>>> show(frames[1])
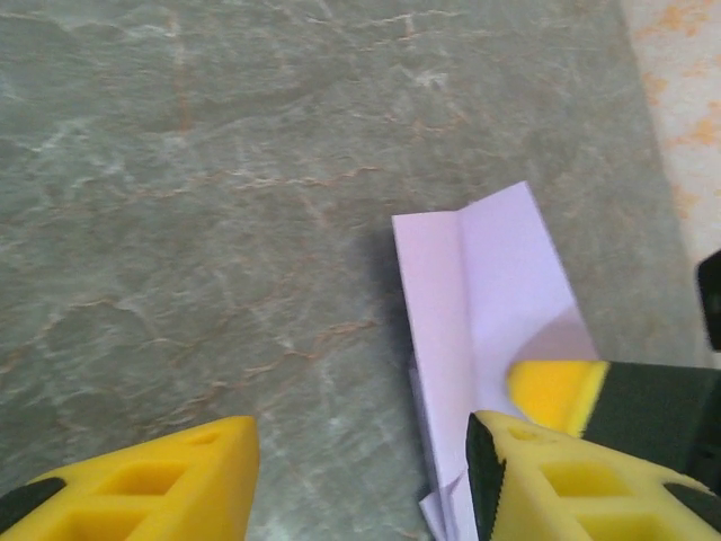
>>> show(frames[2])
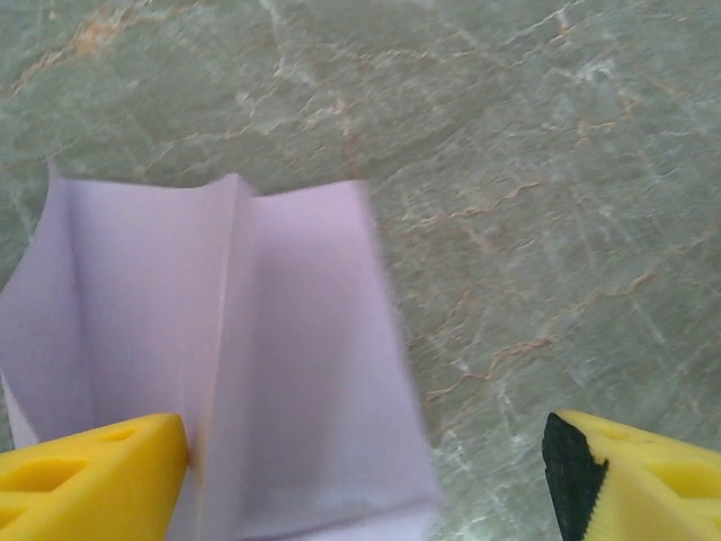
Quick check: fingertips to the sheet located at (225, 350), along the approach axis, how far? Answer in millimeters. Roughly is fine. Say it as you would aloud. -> Forty-three millimetres
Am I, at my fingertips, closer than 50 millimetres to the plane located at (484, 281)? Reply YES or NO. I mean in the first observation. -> NO
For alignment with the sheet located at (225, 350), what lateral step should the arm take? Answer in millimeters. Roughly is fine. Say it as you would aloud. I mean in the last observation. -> Left: forty-two millimetres
